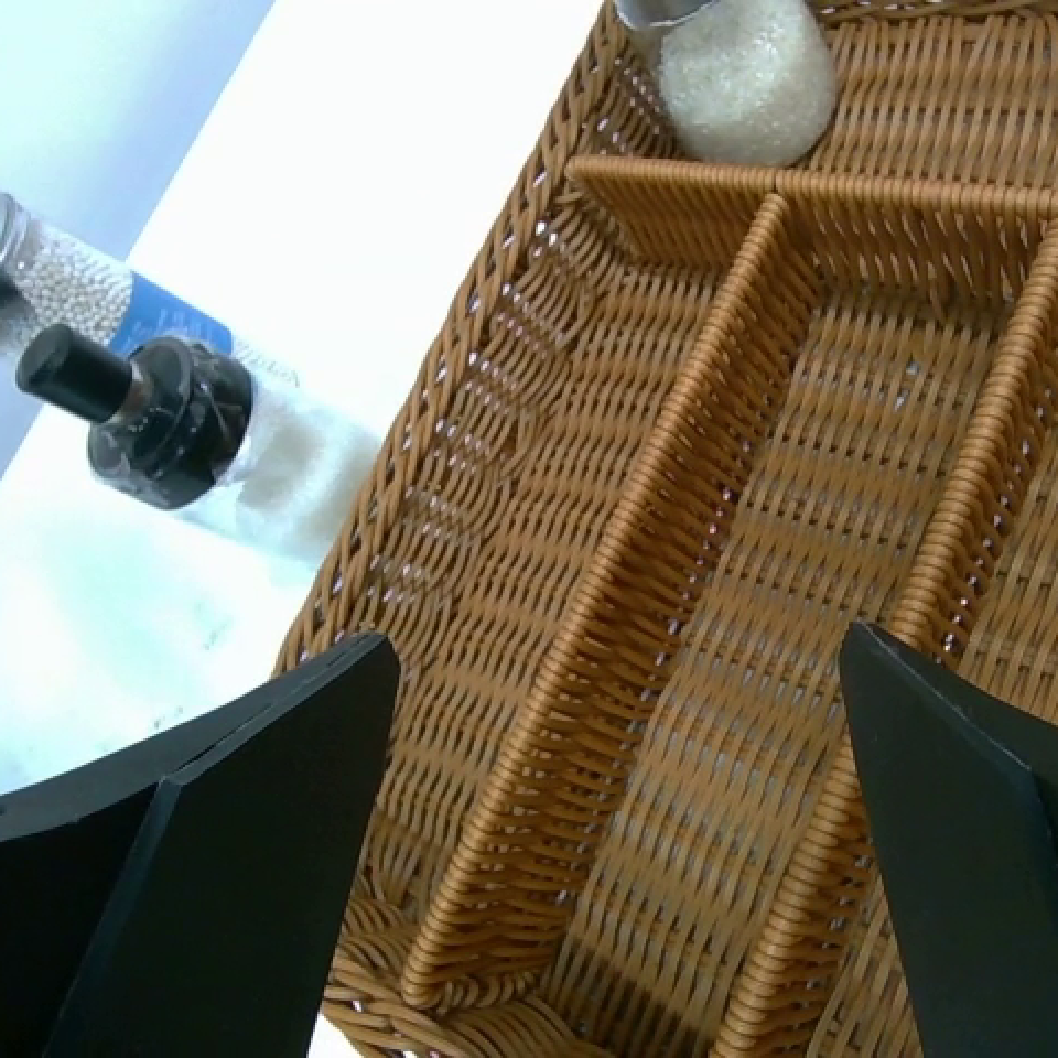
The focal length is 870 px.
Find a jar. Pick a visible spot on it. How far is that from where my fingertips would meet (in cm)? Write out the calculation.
Where the fingertips would meet: at (616, 649), depth ≈ 14.9 cm
Jar: at (746, 71), depth ≈ 28.7 cm
Forward = object depth − fingertip depth = 28.7 − 14.9 = 13.8 cm
Right of the fingertips ≈ 3.9 cm
Down from the fingertips ≈ -17.4 cm
Straight-line distance = √(forward² + right² + down²) = √(13.8² + 3.9² + (-17.4)²) = 22.5 cm
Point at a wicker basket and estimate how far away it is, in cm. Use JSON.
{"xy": [776, 452], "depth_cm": 28.7}
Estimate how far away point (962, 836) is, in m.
0.092
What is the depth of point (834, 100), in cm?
31.7
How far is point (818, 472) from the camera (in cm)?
27.8
